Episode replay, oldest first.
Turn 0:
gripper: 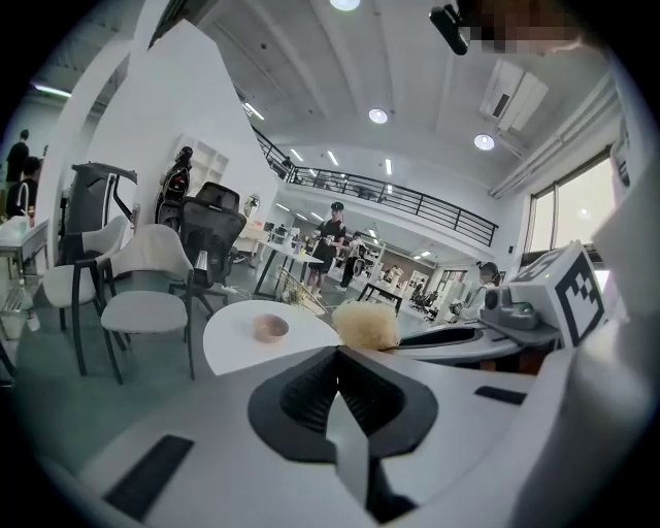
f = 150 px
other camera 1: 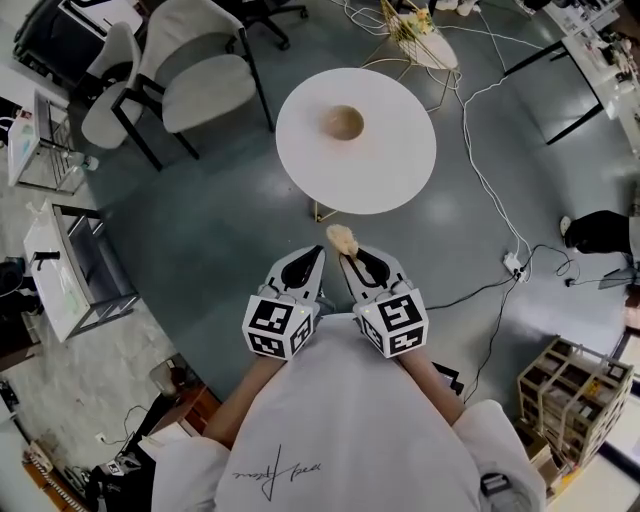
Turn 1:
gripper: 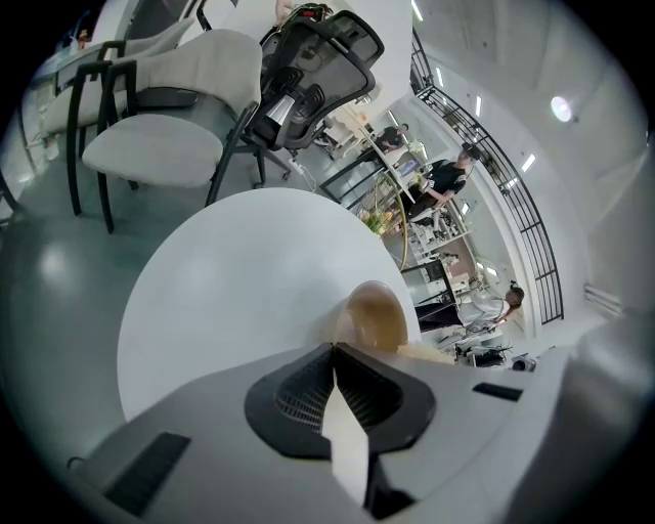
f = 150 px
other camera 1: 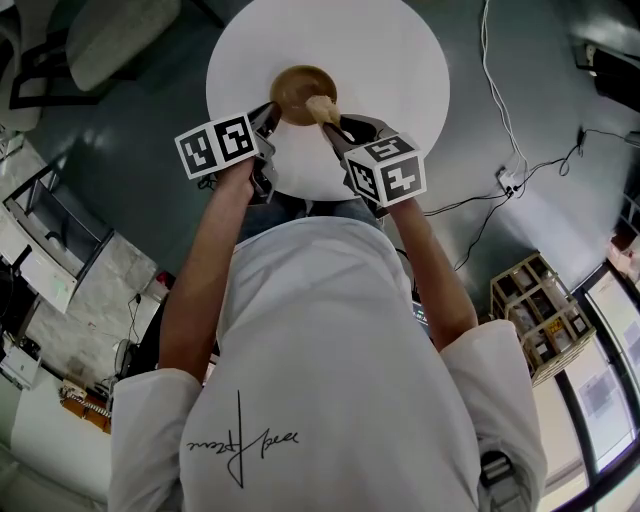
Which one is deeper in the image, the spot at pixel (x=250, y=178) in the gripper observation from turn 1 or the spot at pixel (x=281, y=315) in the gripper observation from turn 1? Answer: the spot at pixel (x=250, y=178) in the gripper observation from turn 1
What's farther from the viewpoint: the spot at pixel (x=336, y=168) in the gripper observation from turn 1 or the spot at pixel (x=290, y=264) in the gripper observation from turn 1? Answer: the spot at pixel (x=336, y=168) in the gripper observation from turn 1
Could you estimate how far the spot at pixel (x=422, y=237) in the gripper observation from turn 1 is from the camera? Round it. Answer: 3.7m
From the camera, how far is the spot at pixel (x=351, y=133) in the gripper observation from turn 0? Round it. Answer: 3.5m
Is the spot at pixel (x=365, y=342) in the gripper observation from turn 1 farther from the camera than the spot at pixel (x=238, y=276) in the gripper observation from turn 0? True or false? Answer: false
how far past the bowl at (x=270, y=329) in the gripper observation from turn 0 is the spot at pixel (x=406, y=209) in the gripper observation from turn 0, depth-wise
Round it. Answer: 4.1m
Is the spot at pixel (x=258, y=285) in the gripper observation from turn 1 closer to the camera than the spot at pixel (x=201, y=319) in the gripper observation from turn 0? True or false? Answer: true
